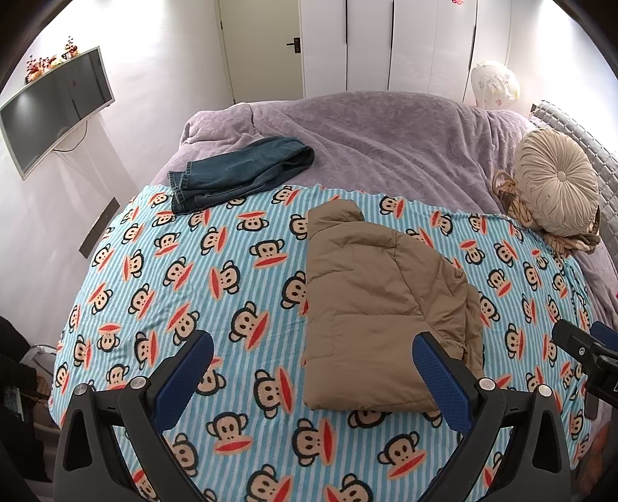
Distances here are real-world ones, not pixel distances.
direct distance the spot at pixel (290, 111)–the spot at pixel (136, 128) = 1217 mm
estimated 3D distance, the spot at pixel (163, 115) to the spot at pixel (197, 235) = 1642 mm
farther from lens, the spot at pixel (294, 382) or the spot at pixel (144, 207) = the spot at pixel (144, 207)
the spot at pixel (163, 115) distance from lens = 1349 mm
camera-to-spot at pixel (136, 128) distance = 1133 mm
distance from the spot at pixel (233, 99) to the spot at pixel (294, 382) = 3138 mm
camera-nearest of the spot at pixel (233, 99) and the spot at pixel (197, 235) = the spot at pixel (197, 235)
